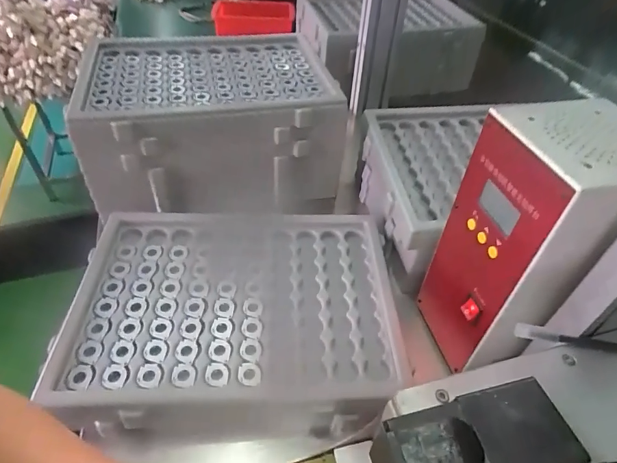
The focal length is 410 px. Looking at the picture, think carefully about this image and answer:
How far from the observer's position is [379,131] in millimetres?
672

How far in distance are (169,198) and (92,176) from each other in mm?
113

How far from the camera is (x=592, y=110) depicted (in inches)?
14.83

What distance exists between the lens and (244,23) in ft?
4.294

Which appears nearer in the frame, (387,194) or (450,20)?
(387,194)

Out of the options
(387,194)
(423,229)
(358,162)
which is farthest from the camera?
(358,162)

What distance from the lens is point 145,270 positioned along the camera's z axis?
550 millimetres

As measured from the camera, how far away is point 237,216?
64.4cm

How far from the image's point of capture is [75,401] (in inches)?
16.00

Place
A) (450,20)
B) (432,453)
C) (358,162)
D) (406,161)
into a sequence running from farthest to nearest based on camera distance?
(450,20)
(358,162)
(406,161)
(432,453)

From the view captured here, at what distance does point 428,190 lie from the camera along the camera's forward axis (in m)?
0.593

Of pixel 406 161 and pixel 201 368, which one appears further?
pixel 406 161

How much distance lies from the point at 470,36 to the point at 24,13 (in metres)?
1.360

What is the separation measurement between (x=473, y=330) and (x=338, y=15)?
94.1 cm

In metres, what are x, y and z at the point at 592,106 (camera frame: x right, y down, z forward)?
(0.266, -0.117, 0.378)

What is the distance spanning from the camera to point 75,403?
405mm

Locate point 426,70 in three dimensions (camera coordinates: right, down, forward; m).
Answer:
(0.309, -0.420, 1.061)

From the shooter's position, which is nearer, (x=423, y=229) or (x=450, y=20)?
(x=423, y=229)

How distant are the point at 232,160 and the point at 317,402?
1.206 ft

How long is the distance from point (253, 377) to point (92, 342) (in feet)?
0.622

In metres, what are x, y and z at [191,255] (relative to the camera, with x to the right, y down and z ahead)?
(-0.164, 0.034, 0.572)

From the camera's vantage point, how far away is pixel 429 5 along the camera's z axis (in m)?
1.097

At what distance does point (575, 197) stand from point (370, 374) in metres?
0.281
